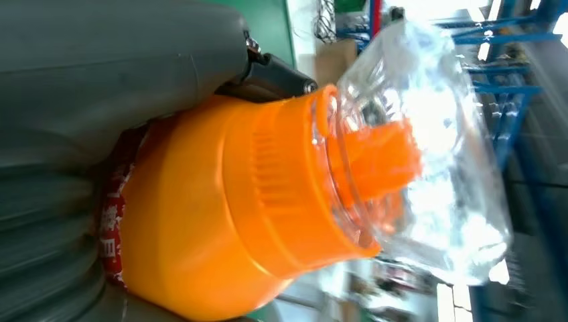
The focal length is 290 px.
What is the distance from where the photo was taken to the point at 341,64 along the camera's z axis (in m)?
1.003

